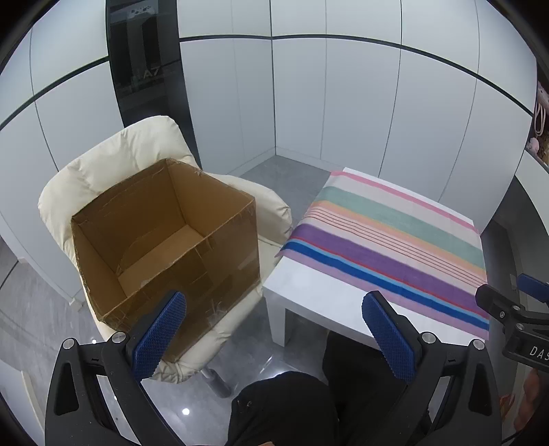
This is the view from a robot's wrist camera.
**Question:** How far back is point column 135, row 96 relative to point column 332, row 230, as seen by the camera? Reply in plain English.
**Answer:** My estimate is 164 mm.

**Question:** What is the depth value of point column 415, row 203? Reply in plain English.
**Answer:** Somewhere near 565 mm.

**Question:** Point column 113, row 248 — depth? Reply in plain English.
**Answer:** Depth: 413 mm.

